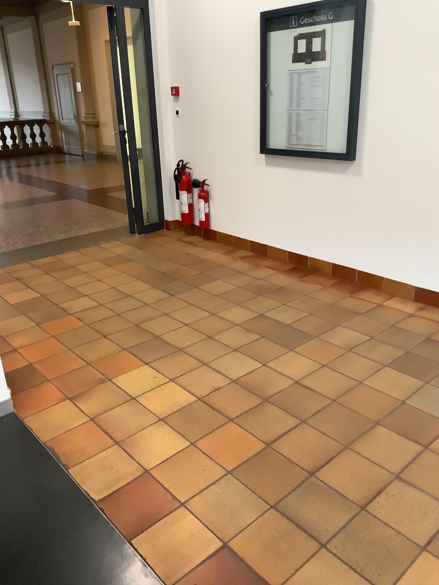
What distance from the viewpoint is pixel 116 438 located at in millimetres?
2287

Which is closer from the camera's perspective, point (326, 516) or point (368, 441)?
point (326, 516)

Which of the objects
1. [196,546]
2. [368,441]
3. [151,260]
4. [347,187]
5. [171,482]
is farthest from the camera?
[151,260]

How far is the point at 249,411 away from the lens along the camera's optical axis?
2.47m

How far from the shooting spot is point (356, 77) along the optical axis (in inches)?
140

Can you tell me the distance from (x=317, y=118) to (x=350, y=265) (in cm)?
122

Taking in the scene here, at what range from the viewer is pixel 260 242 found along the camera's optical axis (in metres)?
4.84

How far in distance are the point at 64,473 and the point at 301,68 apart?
3.37 metres

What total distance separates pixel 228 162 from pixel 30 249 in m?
2.21

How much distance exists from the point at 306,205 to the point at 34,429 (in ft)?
9.45

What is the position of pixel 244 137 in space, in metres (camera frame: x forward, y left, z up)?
(4.53, -0.24, 1.39)

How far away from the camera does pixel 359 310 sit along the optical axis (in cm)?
355

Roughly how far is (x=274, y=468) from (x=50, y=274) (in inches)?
119

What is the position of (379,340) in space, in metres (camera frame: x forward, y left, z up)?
(3.12, -1.03, -0.35)

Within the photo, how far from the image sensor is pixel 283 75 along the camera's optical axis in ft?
13.2

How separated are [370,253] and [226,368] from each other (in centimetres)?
174

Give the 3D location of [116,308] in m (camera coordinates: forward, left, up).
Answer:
(3.66, 0.77, -0.17)

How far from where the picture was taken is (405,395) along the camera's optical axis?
2545 mm

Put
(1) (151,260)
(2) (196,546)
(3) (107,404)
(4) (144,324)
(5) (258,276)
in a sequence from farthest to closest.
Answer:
(1) (151,260) > (5) (258,276) > (4) (144,324) > (3) (107,404) > (2) (196,546)

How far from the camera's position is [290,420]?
2391mm

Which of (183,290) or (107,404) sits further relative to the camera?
(183,290)

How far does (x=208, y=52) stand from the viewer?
15.1 ft

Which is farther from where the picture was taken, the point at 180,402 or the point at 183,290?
the point at 183,290
